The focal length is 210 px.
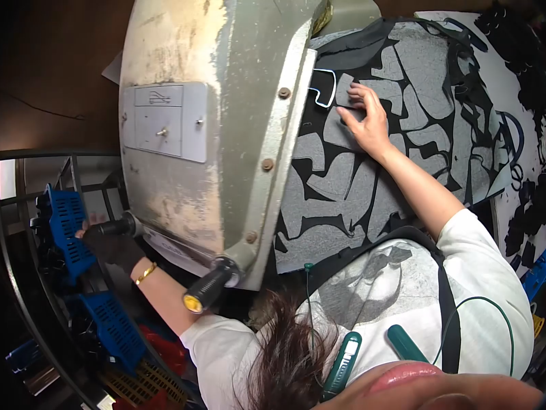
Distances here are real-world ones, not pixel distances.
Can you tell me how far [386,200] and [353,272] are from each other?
212 millimetres

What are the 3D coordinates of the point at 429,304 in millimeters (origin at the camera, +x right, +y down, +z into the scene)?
(164, 106, 157)

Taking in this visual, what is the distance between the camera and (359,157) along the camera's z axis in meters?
0.397

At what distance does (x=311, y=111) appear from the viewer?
40.0 centimetres

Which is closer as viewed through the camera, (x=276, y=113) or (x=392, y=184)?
(x=276, y=113)

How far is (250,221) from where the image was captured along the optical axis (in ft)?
1.238

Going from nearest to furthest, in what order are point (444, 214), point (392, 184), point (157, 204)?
point (444, 214) < point (157, 204) < point (392, 184)

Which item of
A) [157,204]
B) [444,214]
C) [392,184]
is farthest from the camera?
[392,184]

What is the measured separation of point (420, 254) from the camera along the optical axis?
8.50 inches

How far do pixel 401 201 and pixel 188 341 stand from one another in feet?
1.647

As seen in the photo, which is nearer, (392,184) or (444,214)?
(444,214)

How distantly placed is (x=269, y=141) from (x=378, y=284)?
0.905ft

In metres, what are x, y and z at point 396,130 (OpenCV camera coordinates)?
(0.258, -0.157, 0.366)

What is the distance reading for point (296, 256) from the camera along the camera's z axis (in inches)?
18.02

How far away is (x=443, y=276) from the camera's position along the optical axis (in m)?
0.176

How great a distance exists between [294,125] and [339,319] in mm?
321

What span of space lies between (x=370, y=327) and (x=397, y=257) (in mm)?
103

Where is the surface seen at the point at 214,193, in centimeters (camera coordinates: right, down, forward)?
(-8.1, -1.6, 28.1)

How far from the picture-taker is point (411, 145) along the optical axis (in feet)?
1.190

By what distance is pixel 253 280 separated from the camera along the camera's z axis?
42.7 cm

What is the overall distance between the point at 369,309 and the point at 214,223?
0.783 feet

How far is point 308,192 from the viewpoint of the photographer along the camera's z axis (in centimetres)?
43.1

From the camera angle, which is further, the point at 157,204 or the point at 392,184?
the point at 392,184
